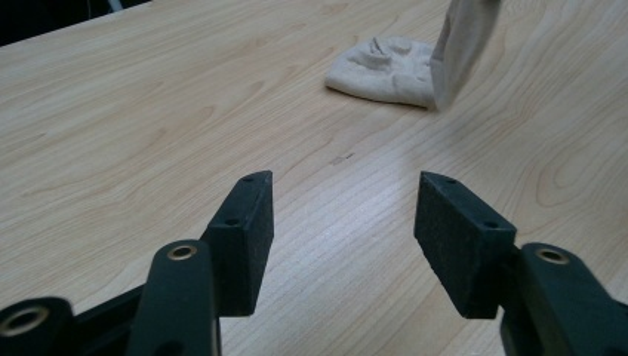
What's the camera depth reading for point x=350, y=113? Reply in plain English.
From the viewpoint of this photo, point x=350, y=113 is 0.253 m away.
Check which of point x=416, y=25 and point x=517, y=88 is farther from the camera. Reply in plain English.
Between point x=416, y=25 and point x=517, y=88, the object deeper in the scene is point x=416, y=25.
distance from point x=122, y=31 to point x=422, y=63? Reply in plain English.
The segment joining point x=122, y=31 and point x=422, y=63 has a length of 0.316 m.
